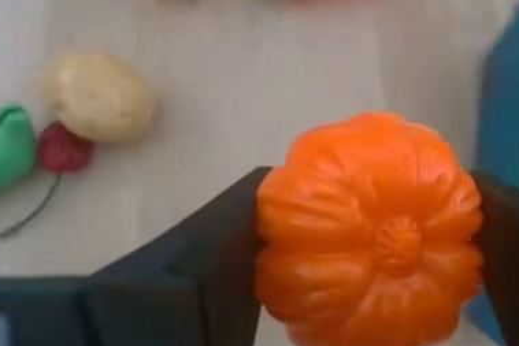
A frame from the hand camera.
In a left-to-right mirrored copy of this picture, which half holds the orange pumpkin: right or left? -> left
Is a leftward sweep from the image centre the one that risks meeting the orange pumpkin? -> no
